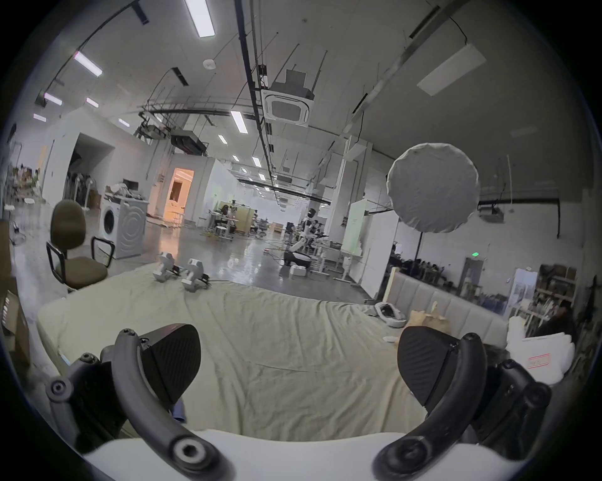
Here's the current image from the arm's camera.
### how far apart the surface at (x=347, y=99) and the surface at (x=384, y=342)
Approx. 588.2 cm.

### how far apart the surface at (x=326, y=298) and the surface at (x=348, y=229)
Approx. 260.2 cm.

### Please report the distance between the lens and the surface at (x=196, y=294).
Approx. 89.4 cm.

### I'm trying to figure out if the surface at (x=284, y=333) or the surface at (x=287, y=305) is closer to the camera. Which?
The surface at (x=284, y=333).

